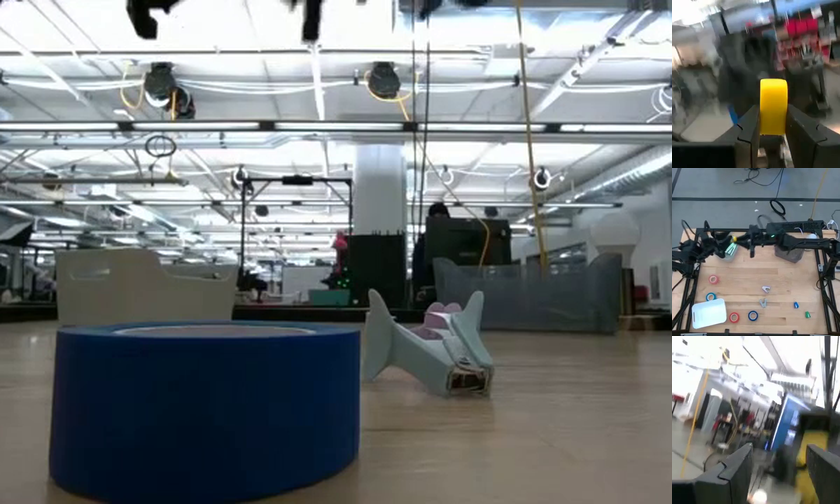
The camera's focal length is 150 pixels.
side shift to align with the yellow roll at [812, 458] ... 20 mm to the right
